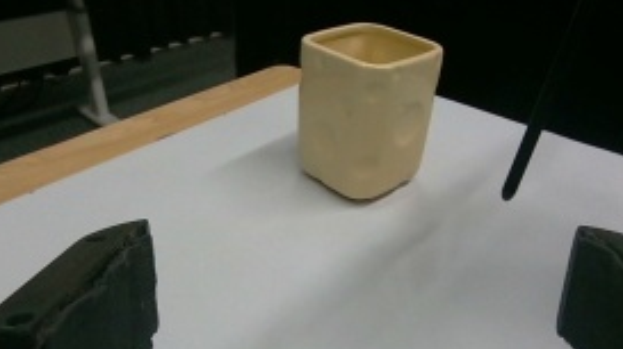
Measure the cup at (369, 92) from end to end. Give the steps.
Real size ≈ 14.2 cm
Opposite edges: (364, 200), (373, 24)
Apparent size = sqrt((373 - 364)^2 + (200 - 24)^2) = 176 px
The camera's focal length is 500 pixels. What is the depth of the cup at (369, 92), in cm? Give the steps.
Distance = focal length * real size / apparent size = 500 * 14.2 / 176 = 40.3 cm
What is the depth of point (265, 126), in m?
0.49
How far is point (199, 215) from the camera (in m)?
0.37
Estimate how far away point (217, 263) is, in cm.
32.9
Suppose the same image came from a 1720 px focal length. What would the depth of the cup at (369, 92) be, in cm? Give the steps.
Distance = focal length * real size / apparent size = 1720 * 14.2 / 176 = 138.8 cm
